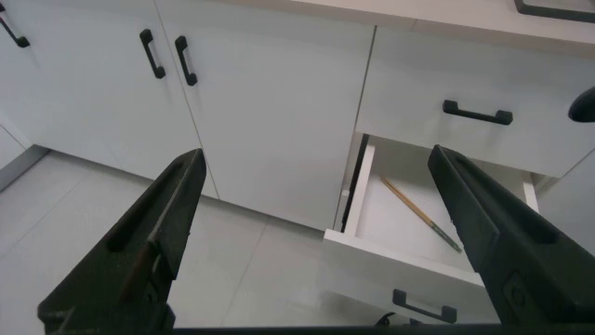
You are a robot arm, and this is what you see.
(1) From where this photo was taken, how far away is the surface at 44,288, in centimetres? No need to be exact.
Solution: Approx. 95 centimetres
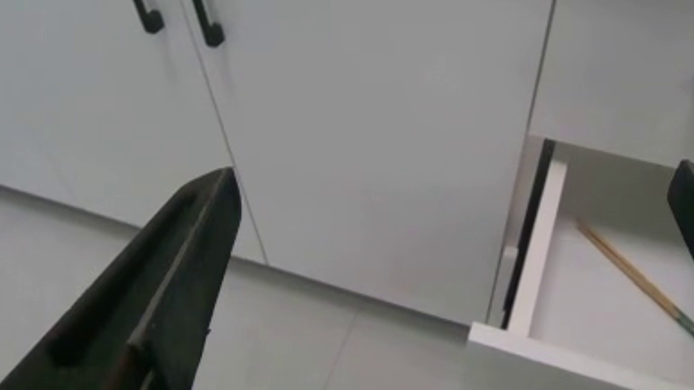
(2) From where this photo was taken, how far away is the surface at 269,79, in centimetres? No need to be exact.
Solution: Approx. 71 centimetres
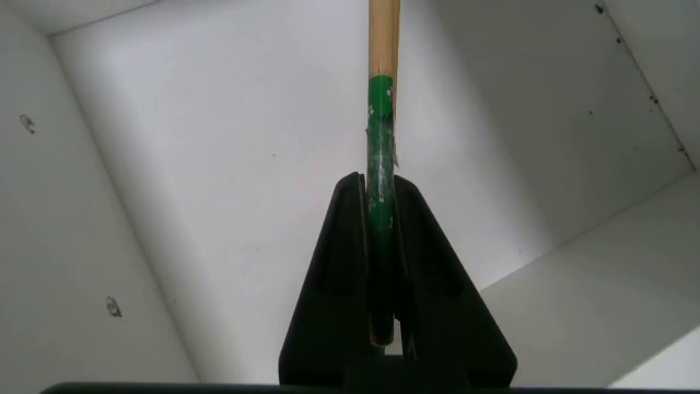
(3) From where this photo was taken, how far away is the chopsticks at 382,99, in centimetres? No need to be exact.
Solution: Approx. 10 centimetres
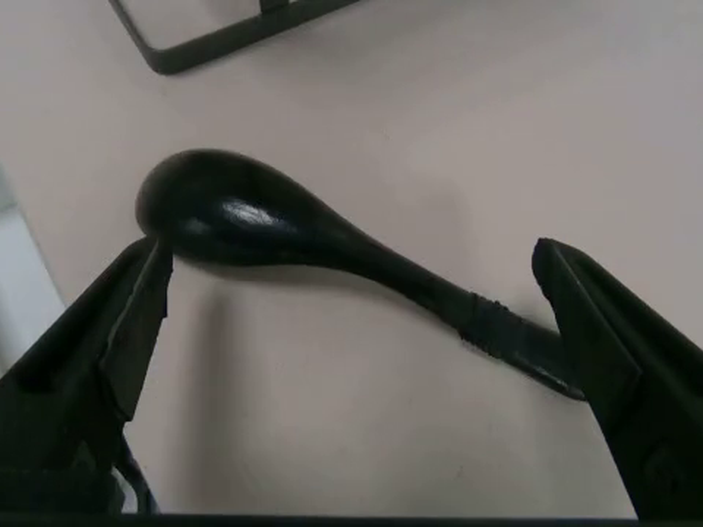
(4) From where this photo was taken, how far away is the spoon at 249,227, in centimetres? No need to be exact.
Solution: Approx. 15 centimetres
